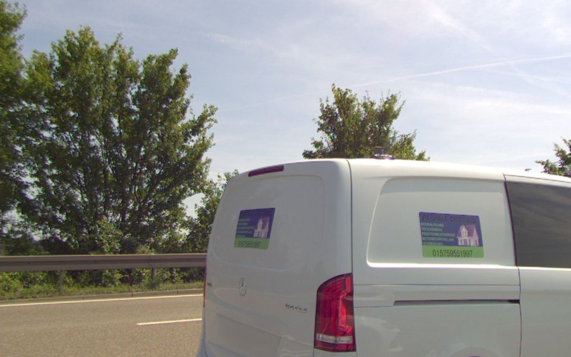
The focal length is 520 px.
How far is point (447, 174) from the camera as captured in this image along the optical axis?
3176mm

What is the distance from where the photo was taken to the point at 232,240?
2315 millimetres

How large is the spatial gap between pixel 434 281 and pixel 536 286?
3.09ft

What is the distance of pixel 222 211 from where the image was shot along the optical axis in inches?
91.6

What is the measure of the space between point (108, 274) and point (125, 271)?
0.23ft

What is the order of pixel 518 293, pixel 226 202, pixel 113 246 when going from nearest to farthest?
1. pixel 113 246
2. pixel 226 202
3. pixel 518 293

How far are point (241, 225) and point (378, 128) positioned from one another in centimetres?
1749

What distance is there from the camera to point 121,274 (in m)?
2.03

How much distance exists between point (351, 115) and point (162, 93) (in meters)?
17.6

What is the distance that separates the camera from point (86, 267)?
1982 mm

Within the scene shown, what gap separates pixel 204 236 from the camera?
2246 mm

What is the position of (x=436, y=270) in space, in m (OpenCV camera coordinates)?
(0.85, 0.50, 2.91)

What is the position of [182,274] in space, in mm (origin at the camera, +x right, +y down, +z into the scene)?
(-433, 387, 2154)

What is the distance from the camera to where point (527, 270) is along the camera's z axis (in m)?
3.30

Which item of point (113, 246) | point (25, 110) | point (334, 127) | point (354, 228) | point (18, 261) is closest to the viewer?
point (18, 261)

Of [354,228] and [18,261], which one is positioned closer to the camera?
[18,261]

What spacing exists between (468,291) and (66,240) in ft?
7.22

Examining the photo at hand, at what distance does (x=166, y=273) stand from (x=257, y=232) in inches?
18.7

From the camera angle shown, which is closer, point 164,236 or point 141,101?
point 164,236

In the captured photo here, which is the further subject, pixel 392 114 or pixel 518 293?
pixel 392 114

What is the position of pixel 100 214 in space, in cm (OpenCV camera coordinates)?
(-75, 14, 209)

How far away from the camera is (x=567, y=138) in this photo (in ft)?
92.4

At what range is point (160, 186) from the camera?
7.32ft
